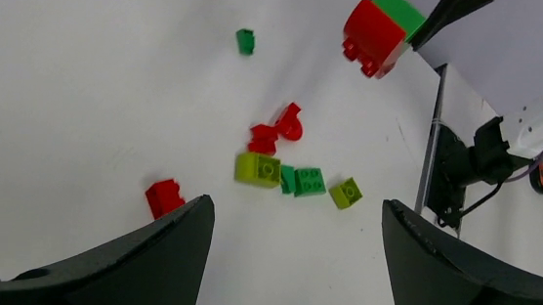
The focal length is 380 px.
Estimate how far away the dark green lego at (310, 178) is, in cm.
47.9
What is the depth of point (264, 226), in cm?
43.5
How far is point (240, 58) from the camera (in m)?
0.499
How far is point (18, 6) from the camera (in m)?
0.355
